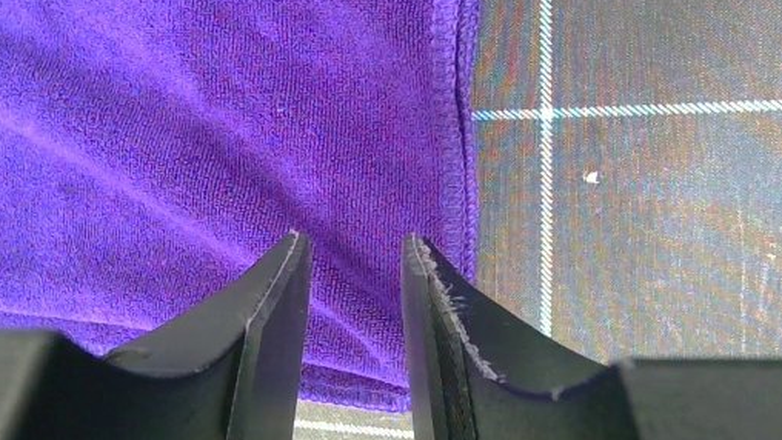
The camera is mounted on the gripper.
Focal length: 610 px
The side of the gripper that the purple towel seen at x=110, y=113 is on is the left.
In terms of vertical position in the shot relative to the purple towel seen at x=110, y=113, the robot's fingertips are further down.
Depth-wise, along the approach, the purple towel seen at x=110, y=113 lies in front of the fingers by 60 millimeters.
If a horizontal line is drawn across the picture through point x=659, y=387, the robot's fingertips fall above it.
